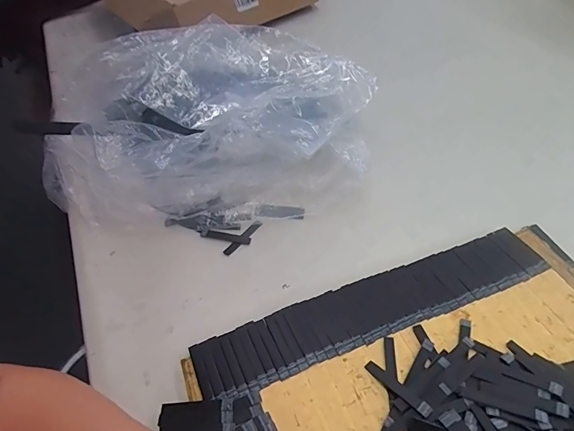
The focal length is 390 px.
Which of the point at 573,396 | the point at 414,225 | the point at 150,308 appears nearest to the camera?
the point at 573,396

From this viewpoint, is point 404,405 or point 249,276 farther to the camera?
point 249,276

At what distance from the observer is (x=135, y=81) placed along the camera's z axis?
1.823 ft

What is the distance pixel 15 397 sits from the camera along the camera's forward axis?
0.948ft

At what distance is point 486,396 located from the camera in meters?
0.306

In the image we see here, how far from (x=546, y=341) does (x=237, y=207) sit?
0.340m

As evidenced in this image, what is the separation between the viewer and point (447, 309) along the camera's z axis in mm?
372

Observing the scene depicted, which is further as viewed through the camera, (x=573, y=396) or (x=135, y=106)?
(x=135, y=106)

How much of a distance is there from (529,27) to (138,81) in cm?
73.4

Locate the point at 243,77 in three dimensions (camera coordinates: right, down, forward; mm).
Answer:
(-67, -208, 599)

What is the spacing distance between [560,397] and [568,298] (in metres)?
0.115

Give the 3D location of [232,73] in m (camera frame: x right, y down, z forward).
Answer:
(-0.084, -0.215, 0.602)

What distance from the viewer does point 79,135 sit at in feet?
1.741

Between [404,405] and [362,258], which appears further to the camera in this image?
[362,258]

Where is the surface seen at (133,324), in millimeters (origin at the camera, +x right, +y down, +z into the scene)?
(-155, 110, 390)

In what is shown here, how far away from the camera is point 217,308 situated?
0.398 meters

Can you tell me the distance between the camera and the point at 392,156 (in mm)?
498

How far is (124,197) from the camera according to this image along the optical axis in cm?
45.9

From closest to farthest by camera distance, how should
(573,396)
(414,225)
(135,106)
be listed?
(573,396) → (414,225) → (135,106)

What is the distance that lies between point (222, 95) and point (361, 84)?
0.196m

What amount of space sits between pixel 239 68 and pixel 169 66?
104 mm

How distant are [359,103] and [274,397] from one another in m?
0.370

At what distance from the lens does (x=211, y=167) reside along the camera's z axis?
0.440 m
